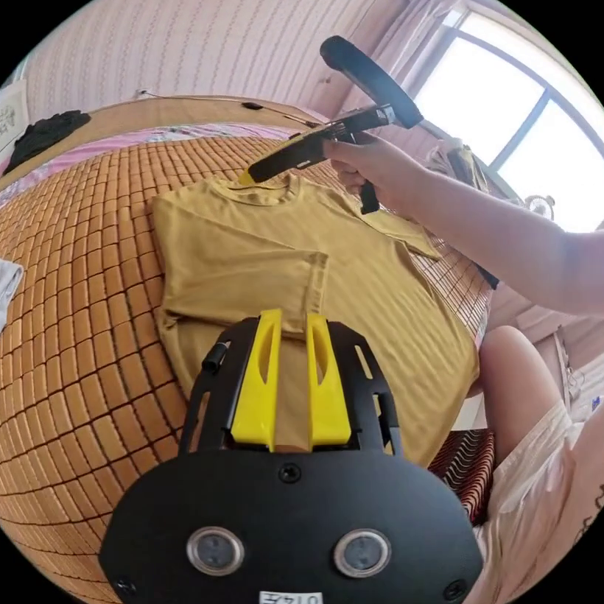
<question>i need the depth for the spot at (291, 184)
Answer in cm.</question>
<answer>44.2 cm</answer>
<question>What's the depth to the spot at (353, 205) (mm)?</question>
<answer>509 mm</answer>
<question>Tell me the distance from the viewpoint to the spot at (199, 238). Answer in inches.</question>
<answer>10.9 in</answer>
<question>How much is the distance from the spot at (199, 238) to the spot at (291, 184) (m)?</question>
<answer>0.273 m</answer>
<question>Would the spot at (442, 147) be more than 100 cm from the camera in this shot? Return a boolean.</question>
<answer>false</answer>
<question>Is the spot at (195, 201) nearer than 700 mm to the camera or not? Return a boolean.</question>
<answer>true</answer>
